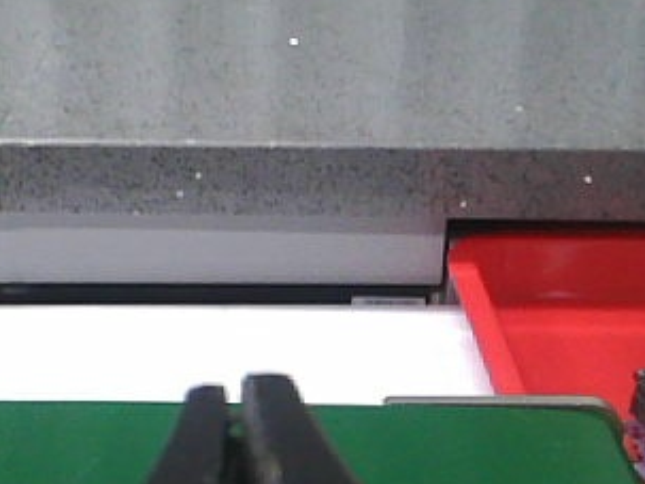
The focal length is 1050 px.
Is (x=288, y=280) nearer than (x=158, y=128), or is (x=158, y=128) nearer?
(x=158, y=128)

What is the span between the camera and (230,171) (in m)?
0.502

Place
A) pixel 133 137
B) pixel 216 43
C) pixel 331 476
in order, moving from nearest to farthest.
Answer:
pixel 331 476 → pixel 133 137 → pixel 216 43

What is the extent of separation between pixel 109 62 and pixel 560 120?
251 mm

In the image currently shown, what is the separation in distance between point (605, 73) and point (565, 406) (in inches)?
11.11

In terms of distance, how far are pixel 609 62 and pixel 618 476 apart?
33.3cm

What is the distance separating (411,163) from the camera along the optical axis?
50.5cm

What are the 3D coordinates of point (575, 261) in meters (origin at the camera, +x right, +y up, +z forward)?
(0.126, -0.009, 0.543)

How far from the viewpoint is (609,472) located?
0.342m

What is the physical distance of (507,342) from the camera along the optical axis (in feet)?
1.715

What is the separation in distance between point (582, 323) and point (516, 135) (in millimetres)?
101

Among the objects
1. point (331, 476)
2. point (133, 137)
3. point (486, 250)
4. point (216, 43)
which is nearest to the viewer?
point (331, 476)

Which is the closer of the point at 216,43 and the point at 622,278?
the point at 622,278

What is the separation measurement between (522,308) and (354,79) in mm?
151

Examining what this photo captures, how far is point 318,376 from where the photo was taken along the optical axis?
49.6 cm

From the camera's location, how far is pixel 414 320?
54.2cm

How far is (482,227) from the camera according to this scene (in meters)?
0.536

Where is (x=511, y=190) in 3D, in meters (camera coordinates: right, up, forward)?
(0.091, 0.025, 0.514)

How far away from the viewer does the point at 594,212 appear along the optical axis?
1.709 ft

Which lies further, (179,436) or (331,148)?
(331,148)

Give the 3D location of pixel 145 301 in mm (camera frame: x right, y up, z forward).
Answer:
(-93, -32, 550)

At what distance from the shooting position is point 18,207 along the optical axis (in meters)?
0.505

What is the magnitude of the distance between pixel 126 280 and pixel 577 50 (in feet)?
0.983
